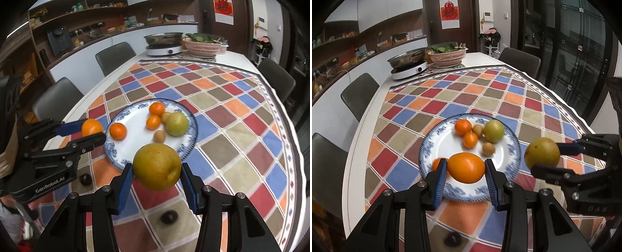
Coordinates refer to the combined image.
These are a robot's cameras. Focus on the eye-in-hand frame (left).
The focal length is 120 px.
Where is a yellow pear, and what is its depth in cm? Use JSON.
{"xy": [157, 167], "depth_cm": 10.2}
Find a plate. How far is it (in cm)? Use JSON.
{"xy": [191, 124], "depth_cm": 25.5}
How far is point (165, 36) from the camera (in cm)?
50.7
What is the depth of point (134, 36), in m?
1.29
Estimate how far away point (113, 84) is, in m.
0.48
